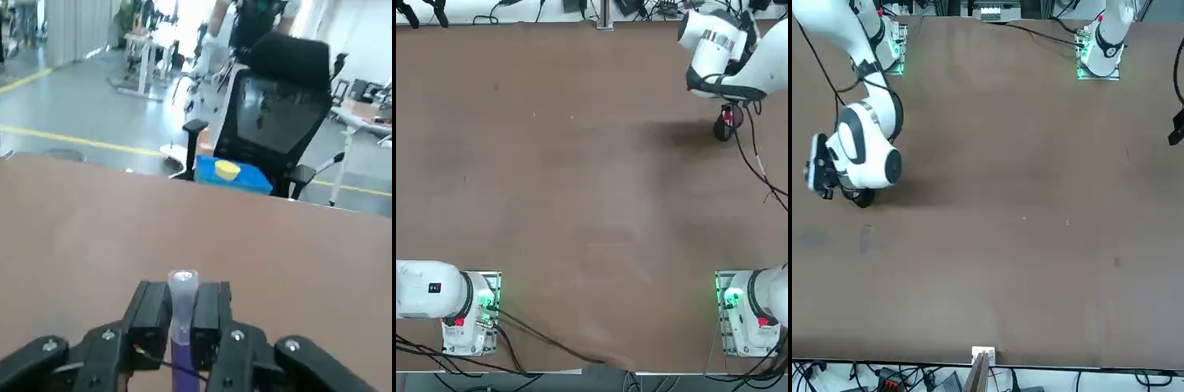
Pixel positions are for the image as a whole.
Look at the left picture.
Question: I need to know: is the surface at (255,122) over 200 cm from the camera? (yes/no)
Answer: no

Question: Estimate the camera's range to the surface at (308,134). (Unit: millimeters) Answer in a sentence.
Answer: The surface at (308,134) lies at roughly 1469 mm from the camera.

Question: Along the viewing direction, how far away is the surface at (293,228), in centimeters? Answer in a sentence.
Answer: From the lens, the surface at (293,228) is about 72.3 cm away.

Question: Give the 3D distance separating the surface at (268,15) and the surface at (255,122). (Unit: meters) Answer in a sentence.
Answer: From the surface at (268,15) to the surface at (255,122) it is 0.791 m.

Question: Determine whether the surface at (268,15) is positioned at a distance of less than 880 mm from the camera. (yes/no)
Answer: no

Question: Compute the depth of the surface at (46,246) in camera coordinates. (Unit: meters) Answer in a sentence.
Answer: Relative to the camera, the surface at (46,246) sits at a depth of 0.521 m.

